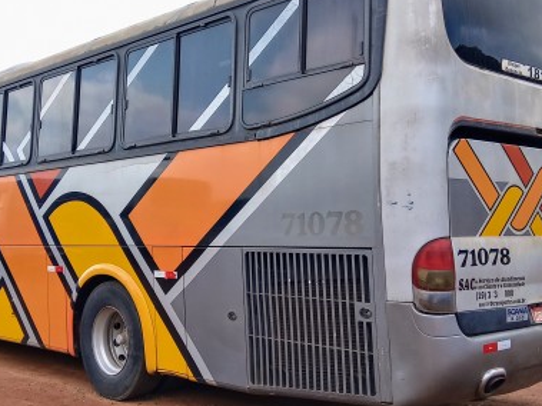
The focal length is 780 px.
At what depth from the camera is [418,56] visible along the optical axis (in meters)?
5.00

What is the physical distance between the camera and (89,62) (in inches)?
310

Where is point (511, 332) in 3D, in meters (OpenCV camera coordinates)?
(1.58, 0.85, 5.30)

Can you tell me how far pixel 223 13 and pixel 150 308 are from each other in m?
2.59

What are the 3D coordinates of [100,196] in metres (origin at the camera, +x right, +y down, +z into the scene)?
(-1.64, -0.06, 7.44)

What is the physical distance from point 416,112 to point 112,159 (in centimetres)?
344

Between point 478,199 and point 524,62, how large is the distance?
1234 mm

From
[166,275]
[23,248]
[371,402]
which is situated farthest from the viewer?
[23,248]

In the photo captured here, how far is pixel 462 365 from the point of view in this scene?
4.93m

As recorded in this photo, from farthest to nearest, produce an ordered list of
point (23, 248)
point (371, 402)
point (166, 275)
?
point (23, 248), point (166, 275), point (371, 402)

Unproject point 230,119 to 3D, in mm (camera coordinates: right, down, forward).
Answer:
(-317, -661, 6127)

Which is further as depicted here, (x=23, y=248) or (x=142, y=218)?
(x=23, y=248)

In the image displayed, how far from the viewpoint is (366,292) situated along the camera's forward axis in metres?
5.10

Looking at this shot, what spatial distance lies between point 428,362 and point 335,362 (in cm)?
68

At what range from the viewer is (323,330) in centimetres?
533

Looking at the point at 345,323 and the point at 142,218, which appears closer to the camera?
the point at 345,323

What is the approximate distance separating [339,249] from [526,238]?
1387 mm

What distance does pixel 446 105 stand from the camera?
5.02 m

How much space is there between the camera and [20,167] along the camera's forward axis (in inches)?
343

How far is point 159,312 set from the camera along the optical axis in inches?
263

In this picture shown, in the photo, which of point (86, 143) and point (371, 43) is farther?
point (86, 143)

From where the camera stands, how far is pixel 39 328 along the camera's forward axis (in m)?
8.37

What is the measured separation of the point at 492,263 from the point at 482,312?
13.4 inches
